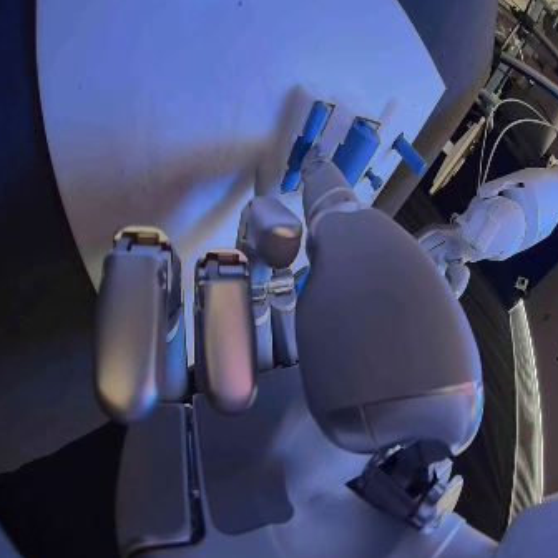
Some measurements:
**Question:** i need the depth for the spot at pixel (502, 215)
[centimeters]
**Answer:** 22.1 cm

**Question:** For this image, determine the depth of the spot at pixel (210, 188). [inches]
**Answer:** 4.5 in

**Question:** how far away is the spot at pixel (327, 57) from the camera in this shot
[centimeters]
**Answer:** 9.1 cm

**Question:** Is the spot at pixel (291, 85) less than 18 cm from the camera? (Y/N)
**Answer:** Y

